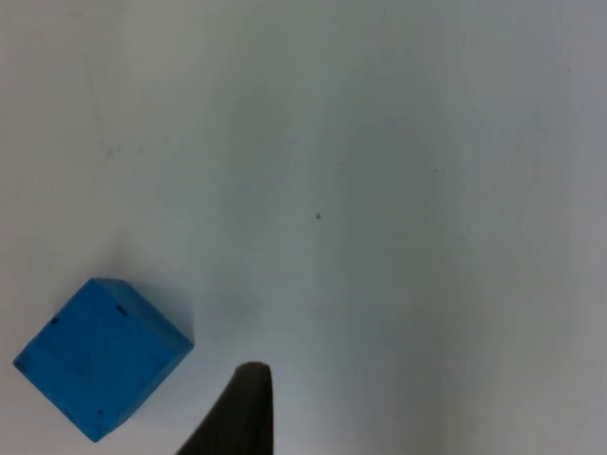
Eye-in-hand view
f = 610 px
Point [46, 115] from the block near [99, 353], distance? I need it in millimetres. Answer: 136 millimeters
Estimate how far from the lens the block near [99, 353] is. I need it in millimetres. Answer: 259 millimeters
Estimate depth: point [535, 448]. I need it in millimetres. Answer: 295 millimeters
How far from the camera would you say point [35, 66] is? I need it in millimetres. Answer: 325 millimeters
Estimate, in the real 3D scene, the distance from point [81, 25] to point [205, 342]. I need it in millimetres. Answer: 179 millimeters
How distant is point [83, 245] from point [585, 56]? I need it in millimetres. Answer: 275 millimeters
